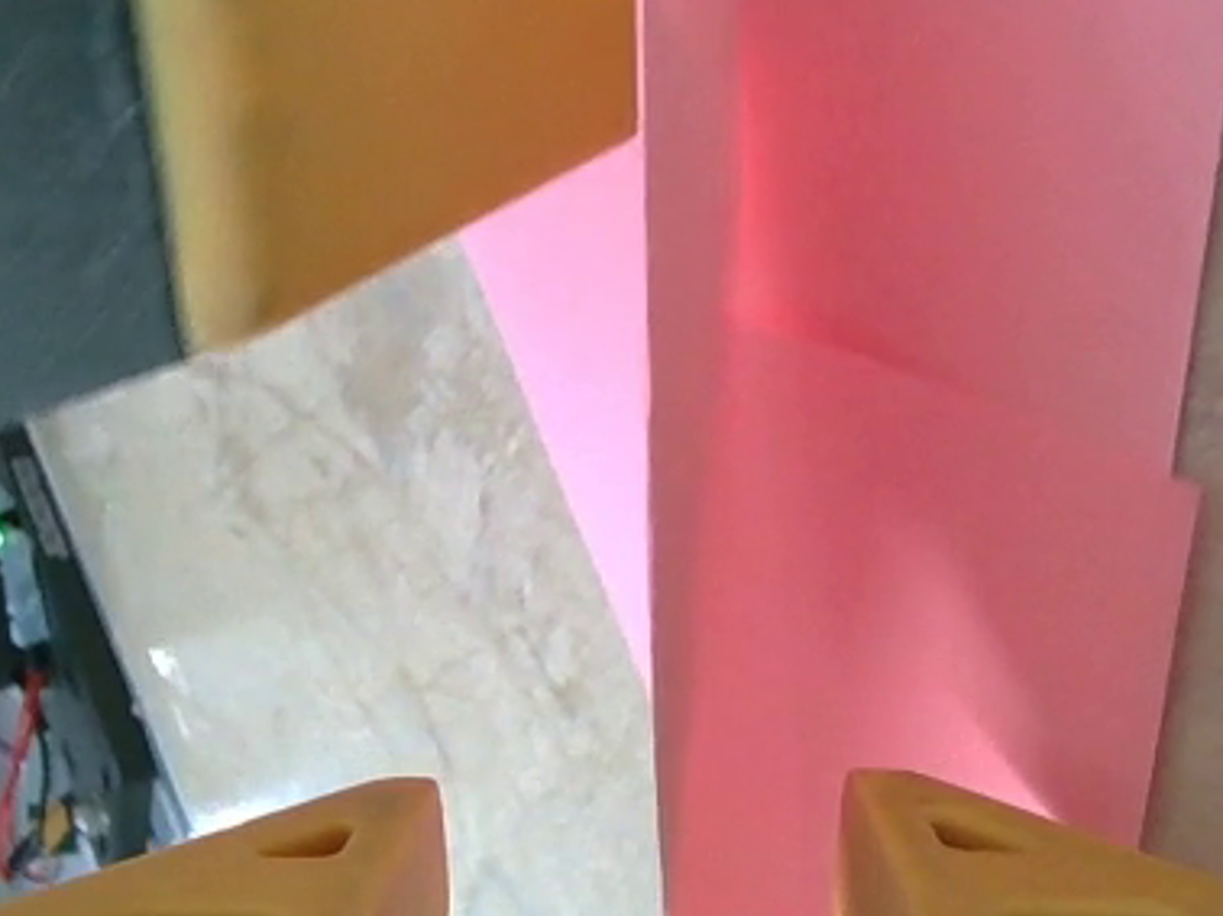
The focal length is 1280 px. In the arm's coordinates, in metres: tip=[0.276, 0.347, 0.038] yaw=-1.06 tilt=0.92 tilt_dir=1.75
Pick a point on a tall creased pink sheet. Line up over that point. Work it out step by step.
Tall creased pink sheet: pixel (897, 231)
Where the gripper would land: (897, 721)
Gap right in the image: about -0.001 m
Gap up in the image: about 0.043 m
Image right, in the arm's axes = (cos(yaw), sin(yaw)) = (cos(-1.06), sin(-1.06)) = (0.489, -0.872)
Image up, in the arm's axes = (-sin(yaw), cos(yaw)) = (0.872, 0.489)
Move = gap right * image right + gap up * image up = -0.001 * (0.489, -0.872) + 0.043 * (0.872, 0.489) = (0.037, 0.022) m
Target = tip + move = (0.276, 0.347) + (0.037, 0.022) = (0.313, 0.369) m
Length of the move = sqrt(0.037^2 + 0.022^2) = 0.043 m
Lined up before moving (within 0.02 m)? 0.043 >= 0.02, so no
